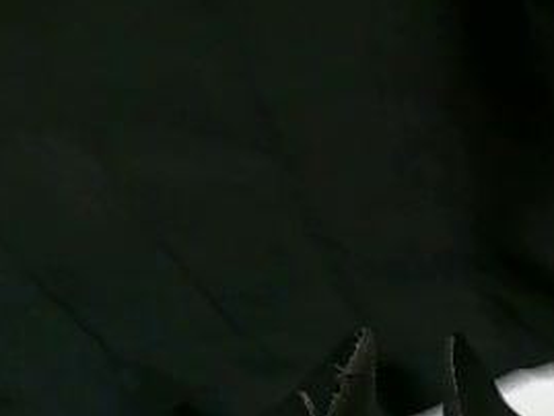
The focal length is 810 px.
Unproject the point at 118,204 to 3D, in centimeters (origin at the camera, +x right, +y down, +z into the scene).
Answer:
(-4.5, -0.1, 24.8)

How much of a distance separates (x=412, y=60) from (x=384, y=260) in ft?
0.22

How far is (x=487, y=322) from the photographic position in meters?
0.26

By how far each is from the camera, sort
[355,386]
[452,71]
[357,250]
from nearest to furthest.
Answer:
[355,386] → [452,71] → [357,250]

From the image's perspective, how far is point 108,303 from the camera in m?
0.27

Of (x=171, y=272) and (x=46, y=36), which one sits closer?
(x=46, y=36)

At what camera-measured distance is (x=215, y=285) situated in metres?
0.26

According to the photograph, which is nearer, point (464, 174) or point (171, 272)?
point (464, 174)

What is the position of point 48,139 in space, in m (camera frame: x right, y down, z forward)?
(-0.061, -0.018, 0.237)

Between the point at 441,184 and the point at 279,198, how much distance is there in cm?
4.8

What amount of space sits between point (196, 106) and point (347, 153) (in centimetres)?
4.2

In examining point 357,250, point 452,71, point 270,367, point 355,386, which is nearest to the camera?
point 355,386

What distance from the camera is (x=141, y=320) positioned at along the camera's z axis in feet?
0.90

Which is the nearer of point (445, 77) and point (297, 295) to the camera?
point (445, 77)

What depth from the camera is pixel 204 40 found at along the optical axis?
0.22m

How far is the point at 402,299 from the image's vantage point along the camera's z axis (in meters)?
0.26

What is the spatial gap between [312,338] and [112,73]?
10.7cm

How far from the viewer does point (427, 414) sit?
0.29 m

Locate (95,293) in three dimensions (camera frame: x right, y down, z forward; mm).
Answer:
(-56, 27, 268)

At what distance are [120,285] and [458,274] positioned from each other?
10.5 cm

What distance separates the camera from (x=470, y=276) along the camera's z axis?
0.25 meters

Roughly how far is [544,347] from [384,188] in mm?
88

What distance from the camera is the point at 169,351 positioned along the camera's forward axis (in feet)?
0.92
